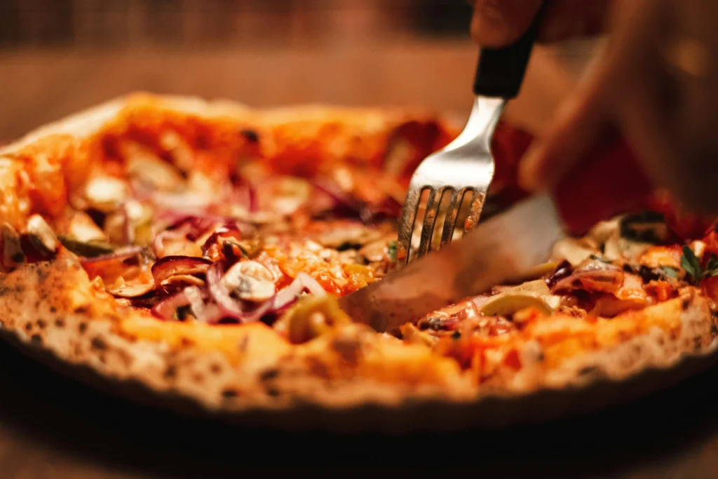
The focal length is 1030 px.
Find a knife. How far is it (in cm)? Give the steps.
Location: (505, 242)
Edge pixels: (356, 322), (640, 169)
Size in pixels = sqrt((640 - 356)**2 + (322 - 169)**2) = 323 px
Actual size ~ 12.8 cm
Distance from the camera = focal length * actual size / size in pixels = 1030 * 12.8 / 323 = 40.8 cm
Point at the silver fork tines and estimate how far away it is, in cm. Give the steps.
Location: (452, 182)
Edge pixels: (402, 264), (500, 97)
Size in pixels = sqrt((500 - 402)**2 + (264 - 97)**2) = 194 px
Actual size ~ 8.1 cm
Distance from the camera = focal length * actual size / size in pixels = 1030 * 8.1 / 194 = 43.0 cm
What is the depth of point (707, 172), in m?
0.340
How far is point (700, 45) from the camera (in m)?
0.317
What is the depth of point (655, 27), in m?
0.337
